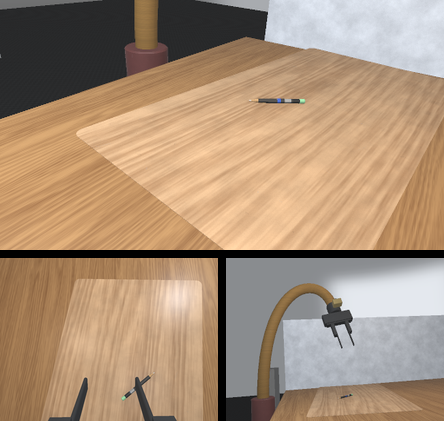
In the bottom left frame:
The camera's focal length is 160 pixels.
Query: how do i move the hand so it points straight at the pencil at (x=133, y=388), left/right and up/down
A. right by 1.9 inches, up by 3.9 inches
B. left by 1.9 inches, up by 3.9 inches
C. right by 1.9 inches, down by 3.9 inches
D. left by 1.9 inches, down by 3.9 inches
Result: C
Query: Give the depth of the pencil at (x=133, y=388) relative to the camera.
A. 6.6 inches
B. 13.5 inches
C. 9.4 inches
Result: B
